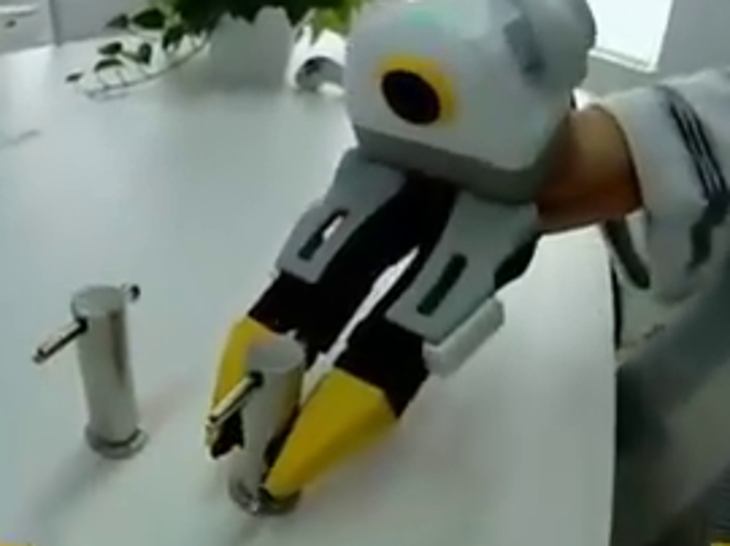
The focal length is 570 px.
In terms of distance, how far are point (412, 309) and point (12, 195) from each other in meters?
0.356

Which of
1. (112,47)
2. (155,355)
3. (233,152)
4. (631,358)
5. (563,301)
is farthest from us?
(112,47)

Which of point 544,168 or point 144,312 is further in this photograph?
point 144,312

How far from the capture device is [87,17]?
119.8 cm

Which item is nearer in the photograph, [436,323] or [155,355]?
[436,323]

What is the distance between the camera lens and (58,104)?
636 millimetres

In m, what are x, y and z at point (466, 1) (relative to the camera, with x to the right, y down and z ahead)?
(0.033, -0.090, 0.172)

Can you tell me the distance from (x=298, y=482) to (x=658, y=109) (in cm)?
21.2

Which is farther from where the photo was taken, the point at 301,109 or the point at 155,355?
the point at 301,109

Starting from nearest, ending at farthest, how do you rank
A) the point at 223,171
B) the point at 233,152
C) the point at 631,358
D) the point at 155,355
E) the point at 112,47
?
the point at 155,355 < the point at 631,358 < the point at 223,171 < the point at 233,152 < the point at 112,47

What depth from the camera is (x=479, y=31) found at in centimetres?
16.2

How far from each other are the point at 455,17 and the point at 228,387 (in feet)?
0.469

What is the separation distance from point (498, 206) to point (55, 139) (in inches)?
19.33

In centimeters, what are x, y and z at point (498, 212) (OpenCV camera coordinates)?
(4.7, -2.2, 19.7)

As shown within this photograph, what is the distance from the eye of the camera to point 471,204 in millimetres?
202

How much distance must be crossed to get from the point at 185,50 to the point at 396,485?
2.646ft

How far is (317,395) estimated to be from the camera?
177 mm

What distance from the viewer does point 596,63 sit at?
6.844 feet

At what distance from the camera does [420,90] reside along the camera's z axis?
0.568 feet

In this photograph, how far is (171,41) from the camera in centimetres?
71.7

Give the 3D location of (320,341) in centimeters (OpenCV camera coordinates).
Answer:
(-1.6, 2.4, 19.9)

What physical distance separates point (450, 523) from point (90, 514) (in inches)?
5.15

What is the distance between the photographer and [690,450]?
0.846ft
